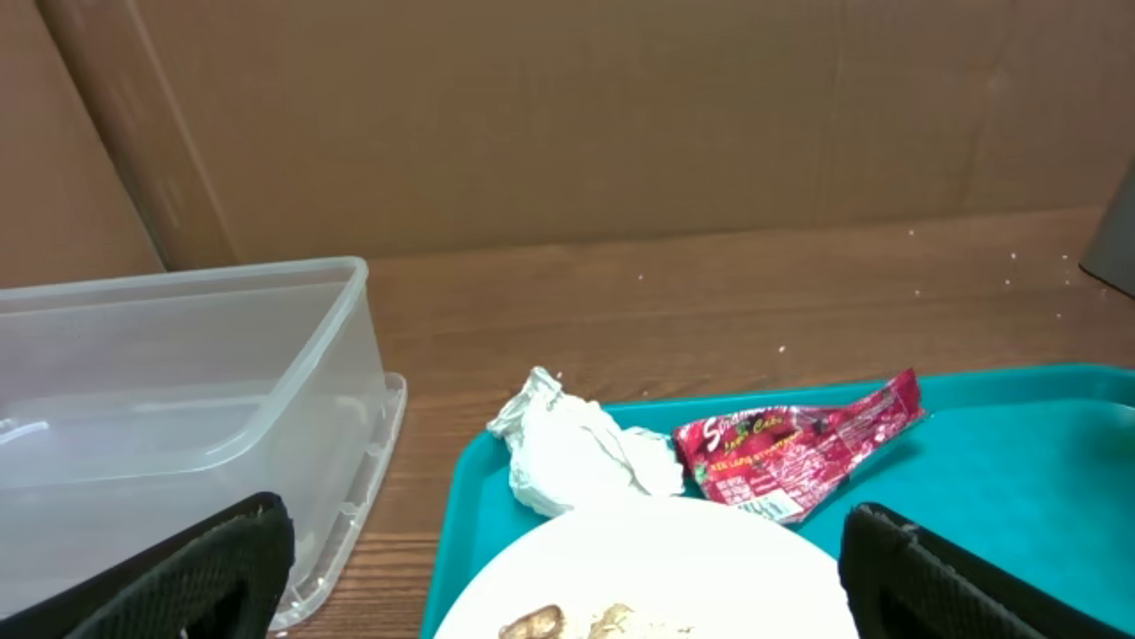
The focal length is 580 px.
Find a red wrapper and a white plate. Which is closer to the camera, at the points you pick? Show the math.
Red wrapper: at (770, 458), depth ≈ 30.2 cm
White plate: at (692, 560), depth ≈ 25.5 cm
Depths: 25.5 < 30.2
Answer: white plate
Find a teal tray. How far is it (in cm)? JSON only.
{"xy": [1006, 473], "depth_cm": 29.7}
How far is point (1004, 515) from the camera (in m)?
0.28
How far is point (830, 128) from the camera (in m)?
0.55
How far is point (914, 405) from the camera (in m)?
0.30
